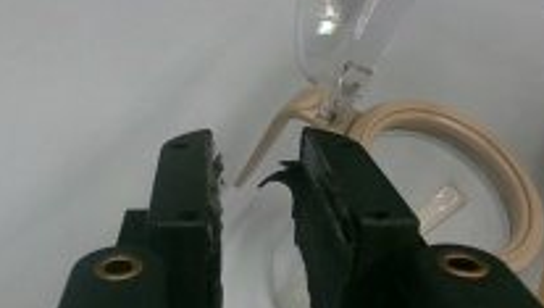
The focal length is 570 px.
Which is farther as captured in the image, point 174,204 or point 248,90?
point 248,90

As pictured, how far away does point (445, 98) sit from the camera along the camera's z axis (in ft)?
1.364

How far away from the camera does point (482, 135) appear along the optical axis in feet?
0.784

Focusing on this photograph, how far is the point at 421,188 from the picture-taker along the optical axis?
0.350 m

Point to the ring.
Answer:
(521, 209)

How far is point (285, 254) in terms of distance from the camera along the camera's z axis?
11.25 inches

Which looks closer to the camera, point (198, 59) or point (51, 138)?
point (51, 138)

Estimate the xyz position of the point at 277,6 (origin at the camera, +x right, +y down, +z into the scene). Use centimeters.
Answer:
(0.3, -10.6, 42.0)

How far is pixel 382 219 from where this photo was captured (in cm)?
7.8

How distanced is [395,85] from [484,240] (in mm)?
123

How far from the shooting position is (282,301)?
26.8cm

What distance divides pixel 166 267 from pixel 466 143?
186 millimetres

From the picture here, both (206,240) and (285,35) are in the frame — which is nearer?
(206,240)

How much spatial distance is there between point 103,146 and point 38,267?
7.6 cm

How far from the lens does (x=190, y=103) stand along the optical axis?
1.075 ft

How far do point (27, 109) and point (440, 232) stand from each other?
237 millimetres

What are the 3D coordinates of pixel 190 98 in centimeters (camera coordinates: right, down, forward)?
(-4.8, -3.2, 33.1)

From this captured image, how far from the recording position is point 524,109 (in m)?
0.439
